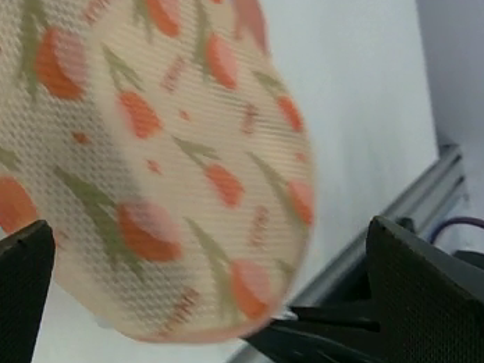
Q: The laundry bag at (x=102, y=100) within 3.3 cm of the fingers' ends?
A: no
